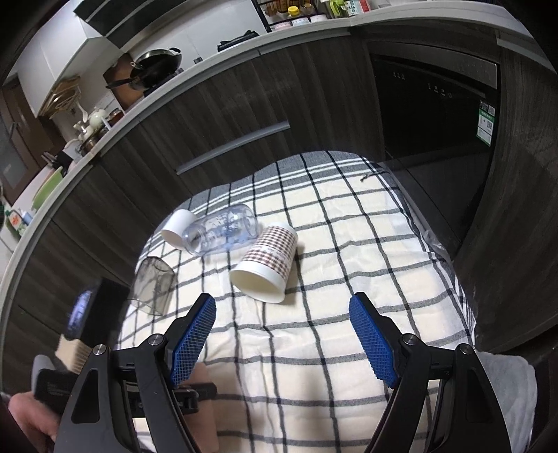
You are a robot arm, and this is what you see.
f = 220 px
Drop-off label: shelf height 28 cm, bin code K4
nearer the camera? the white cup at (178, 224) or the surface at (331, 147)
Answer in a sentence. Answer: Out of the white cup at (178, 224) and the surface at (331, 147), closest to the camera is the white cup at (178, 224).
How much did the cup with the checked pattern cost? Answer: The photo doesn't show what the cup cost, so I can't tell.
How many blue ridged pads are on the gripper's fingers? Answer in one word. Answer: Two
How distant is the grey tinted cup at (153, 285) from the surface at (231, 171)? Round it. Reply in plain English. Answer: Straight-line distance, the surface at (231, 171) to the grey tinted cup at (153, 285): 0.77 metres.
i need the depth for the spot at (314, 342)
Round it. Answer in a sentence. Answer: The picture puts the spot at (314, 342) at a depth of 0.22 metres.
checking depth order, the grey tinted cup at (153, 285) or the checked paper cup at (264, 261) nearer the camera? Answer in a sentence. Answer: Depth-wise, of the grey tinted cup at (153, 285) and the checked paper cup at (264, 261), the nearer is the checked paper cup.
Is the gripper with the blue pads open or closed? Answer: It is open.
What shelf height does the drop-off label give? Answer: 28 cm
